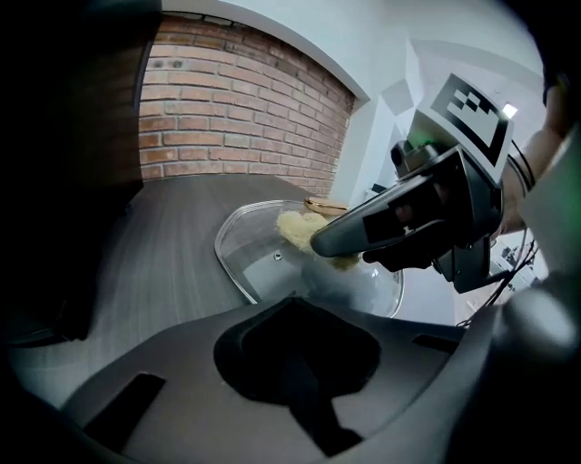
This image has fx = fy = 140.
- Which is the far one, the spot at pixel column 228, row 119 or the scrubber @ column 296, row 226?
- The spot at pixel column 228, row 119
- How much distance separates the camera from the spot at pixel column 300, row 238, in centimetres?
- Approximately 14 cm
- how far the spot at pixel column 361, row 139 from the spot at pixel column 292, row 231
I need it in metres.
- Approximately 1.06 m
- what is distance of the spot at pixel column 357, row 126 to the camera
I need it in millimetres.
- Approximately 795 mm
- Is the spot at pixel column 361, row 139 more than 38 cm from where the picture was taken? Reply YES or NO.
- YES
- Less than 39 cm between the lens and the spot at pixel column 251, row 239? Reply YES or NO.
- YES
